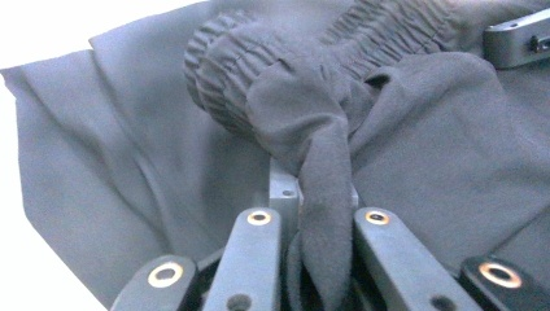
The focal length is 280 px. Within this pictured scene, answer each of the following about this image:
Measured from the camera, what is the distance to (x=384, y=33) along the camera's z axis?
0.554ft

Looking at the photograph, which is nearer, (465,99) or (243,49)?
(243,49)

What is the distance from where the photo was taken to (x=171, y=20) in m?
0.19

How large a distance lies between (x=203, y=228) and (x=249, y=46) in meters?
0.09

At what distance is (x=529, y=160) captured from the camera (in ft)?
0.44

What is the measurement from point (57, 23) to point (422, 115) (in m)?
0.26

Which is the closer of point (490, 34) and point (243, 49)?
point (243, 49)

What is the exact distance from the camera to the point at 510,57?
17.4 cm

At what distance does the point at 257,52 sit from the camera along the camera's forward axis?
0.346 feet

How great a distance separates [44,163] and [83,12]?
14.8 cm

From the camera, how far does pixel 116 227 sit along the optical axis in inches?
5.18

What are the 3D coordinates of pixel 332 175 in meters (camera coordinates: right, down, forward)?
(0.016, 0.006, 0.079)

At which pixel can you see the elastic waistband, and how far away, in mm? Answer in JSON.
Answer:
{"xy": [227, 70], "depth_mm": 105}

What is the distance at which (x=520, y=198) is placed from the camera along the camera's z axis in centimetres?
12.7

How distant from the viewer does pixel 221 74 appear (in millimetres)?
107

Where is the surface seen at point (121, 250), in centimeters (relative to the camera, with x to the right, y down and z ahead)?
(-6.9, 4.3, 12.6)

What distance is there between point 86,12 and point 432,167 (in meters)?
0.27
